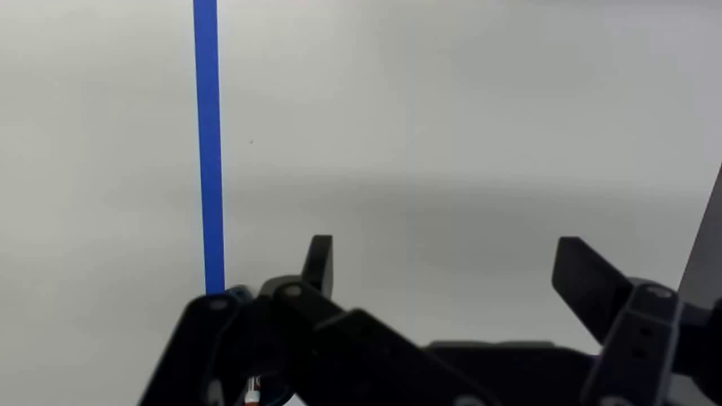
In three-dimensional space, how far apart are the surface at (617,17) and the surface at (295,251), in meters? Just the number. 0.439
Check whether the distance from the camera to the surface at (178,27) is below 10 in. no
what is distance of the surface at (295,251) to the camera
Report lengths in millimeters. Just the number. 510
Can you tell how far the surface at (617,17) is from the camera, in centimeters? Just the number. 43.5
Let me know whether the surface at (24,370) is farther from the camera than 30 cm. yes
